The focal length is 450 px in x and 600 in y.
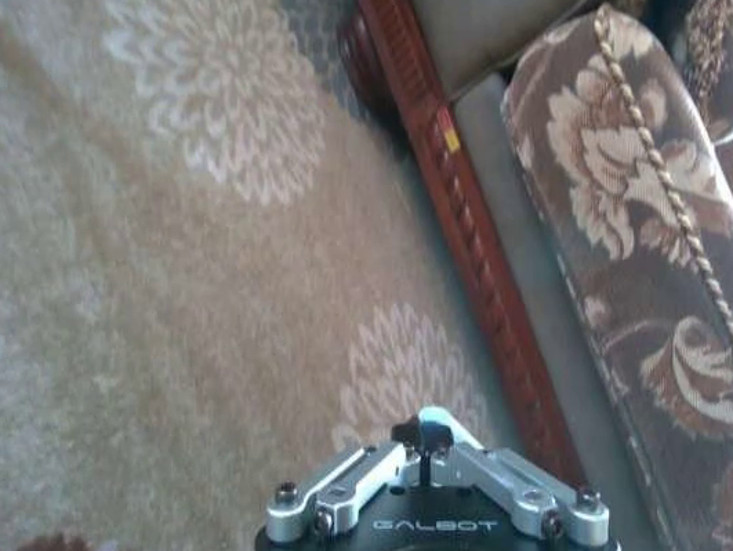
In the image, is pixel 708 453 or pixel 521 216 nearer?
pixel 708 453

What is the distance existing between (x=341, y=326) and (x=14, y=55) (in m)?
0.406

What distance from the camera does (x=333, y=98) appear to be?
2.588 ft

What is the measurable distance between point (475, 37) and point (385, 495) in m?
0.654

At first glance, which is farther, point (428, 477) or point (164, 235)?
point (164, 235)

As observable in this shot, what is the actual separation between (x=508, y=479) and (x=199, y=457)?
0.371 m

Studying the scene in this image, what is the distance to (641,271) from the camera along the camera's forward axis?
22.24 inches

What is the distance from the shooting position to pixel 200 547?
0.418 m

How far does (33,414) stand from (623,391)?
0.661m

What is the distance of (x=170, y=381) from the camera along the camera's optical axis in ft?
1.448

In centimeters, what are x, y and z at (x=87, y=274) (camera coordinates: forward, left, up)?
(41.4, 24.6, 0.1)

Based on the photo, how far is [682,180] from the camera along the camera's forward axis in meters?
0.544

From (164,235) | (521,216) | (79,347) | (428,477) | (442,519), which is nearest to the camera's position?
(442,519)

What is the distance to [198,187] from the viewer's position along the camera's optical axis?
1.733ft

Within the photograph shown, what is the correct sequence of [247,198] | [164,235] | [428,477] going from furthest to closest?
[247,198]
[164,235]
[428,477]

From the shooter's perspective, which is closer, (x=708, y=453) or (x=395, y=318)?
(x=708, y=453)

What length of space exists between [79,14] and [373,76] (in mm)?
465

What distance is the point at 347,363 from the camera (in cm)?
62.8

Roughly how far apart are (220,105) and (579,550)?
0.572 metres

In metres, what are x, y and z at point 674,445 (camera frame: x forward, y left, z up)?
(0.575, -0.419, -0.173)

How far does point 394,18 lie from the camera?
74.5 centimetres

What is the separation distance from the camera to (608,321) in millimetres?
593

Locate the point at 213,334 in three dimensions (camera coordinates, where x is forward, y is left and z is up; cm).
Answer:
(48.9, 16.2, -4.8)
